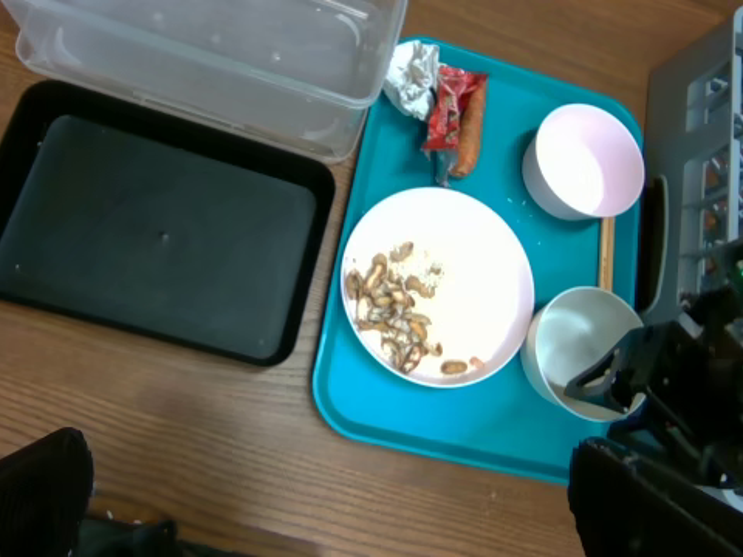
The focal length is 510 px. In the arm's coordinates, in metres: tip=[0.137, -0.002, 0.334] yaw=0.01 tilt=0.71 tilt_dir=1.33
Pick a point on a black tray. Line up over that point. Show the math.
Black tray: at (154, 240)
Where the gripper would land: (244, 409)
Offset right in the picture ≈ -0.085 m
Offset up in the picture ≈ 0.143 m
Picture right, in the arm's axes = (cos(yaw), sin(yaw)) = (cos(0.01), sin(0.01)) = (1.000, 0.010)
Picture up, in the arm's axes = (-sin(yaw), cos(yaw)) = (-0.010, 1.000)
Move = offset right × picture right + offset up × picture up = -0.085 × (1.000, 0.010) + 0.143 × (-0.010, 1.000) = (-0.086, 0.142) m
Goal = tip + move = (0.137, -0.002) + (-0.086, 0.142) = (0.051, 0.140) m
Distance to move = √((-0.086)² + 0.142²) = 0.166 m
Lined up already (within 0.02 m)? 0.166 ≥ 0.02, so no
